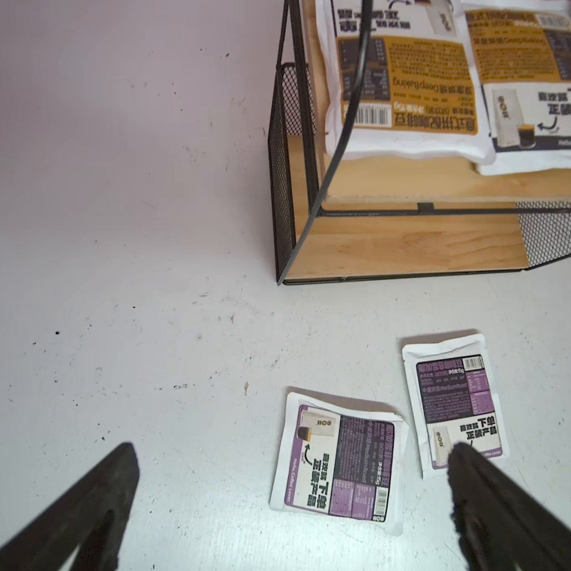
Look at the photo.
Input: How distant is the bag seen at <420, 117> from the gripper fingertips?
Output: 172 mm.
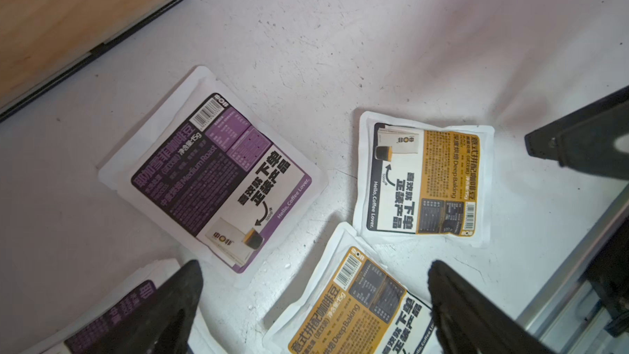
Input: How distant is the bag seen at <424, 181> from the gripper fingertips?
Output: 129 mm.
